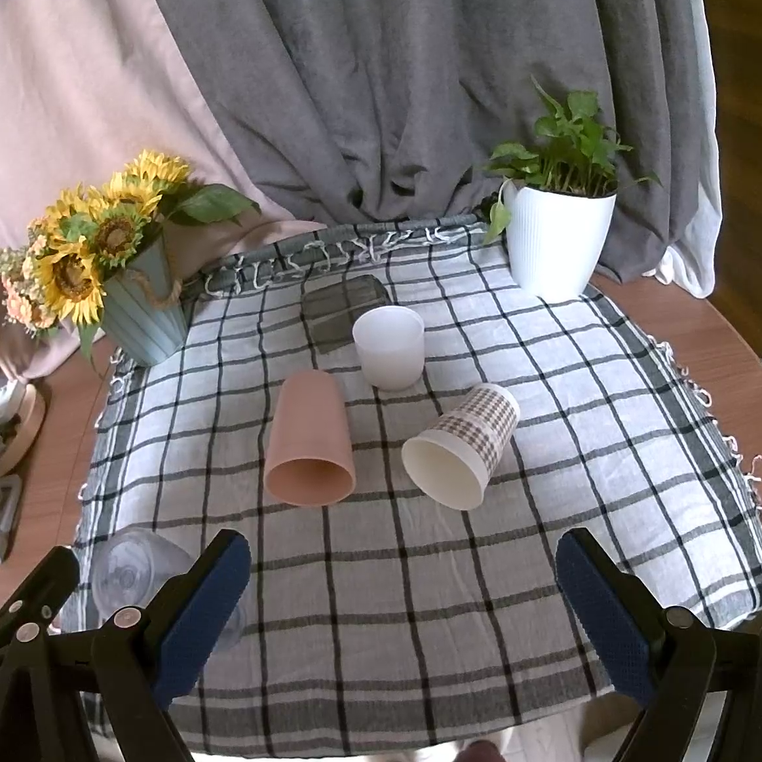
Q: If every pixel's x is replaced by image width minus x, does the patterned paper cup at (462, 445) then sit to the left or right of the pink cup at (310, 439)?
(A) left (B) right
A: A
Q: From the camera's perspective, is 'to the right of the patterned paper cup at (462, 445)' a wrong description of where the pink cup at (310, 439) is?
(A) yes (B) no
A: A
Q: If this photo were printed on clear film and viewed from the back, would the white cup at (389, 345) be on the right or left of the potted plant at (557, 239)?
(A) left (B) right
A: B
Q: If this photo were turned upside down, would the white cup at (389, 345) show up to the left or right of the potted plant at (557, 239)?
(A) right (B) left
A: A
